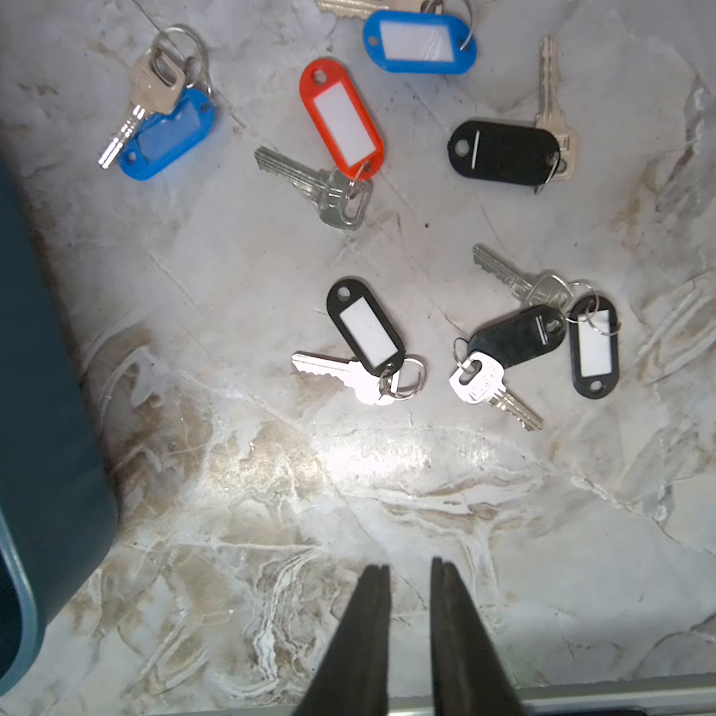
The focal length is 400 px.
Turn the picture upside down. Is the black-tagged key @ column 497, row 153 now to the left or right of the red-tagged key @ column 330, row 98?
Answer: left
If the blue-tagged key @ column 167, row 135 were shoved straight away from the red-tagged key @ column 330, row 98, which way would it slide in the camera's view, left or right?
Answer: left
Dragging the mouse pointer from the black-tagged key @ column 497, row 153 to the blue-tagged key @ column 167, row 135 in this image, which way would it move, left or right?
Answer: left
